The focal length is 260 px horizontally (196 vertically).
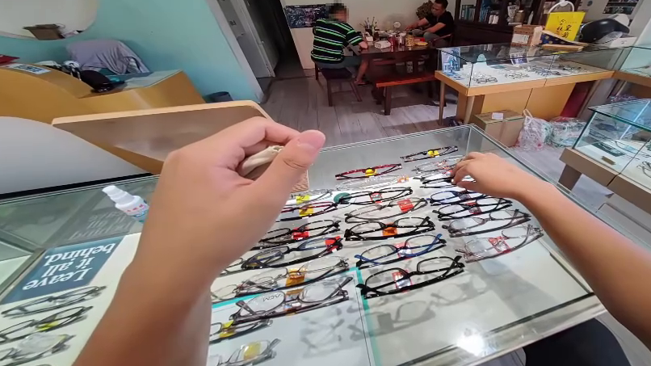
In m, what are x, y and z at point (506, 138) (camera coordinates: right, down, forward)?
(1.298, -0.408, 1.564)

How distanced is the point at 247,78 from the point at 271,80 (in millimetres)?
1062

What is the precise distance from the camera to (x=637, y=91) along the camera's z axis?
1120mm

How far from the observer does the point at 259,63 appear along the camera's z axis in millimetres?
3137

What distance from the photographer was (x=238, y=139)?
0.179 meters

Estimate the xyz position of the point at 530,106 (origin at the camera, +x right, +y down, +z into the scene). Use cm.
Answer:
(150.2, -72.7, 148.7)

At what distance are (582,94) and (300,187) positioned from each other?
240.0 centimetres

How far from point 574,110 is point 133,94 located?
302.6cm

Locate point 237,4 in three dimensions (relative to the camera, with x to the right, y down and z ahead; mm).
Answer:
(-999, -2635, 2784)

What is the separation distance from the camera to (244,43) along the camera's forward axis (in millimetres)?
2856

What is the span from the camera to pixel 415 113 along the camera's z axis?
2213 mm

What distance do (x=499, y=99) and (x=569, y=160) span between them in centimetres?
98.2

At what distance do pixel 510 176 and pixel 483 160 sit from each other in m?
0.055

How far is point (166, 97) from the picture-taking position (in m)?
1.703

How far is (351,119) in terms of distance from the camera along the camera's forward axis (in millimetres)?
2329

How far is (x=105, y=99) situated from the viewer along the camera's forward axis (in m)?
1.709

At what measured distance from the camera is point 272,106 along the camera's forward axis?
2849mm
